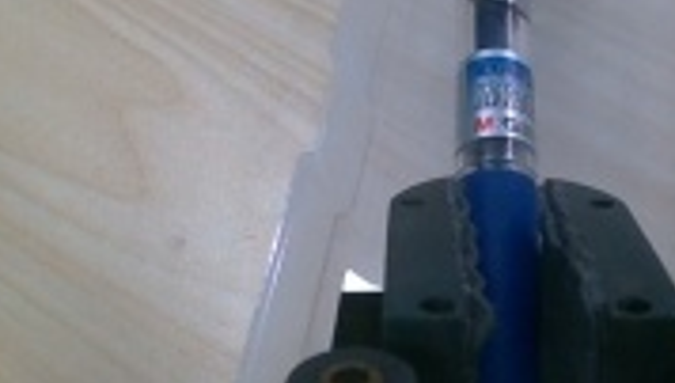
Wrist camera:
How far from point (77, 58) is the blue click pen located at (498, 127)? ~11.8 cm
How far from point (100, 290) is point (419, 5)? ~8.8 cm
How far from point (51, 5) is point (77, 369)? ~9.3 cm
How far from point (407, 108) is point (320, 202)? ~2.7 cm
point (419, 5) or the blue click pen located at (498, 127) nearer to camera the blue click pen located at (498, 127)
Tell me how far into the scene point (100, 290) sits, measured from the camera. ~16.0 cm
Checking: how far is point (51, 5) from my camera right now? ~20.3 cm
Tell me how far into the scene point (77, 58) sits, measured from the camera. ~19.3 cm
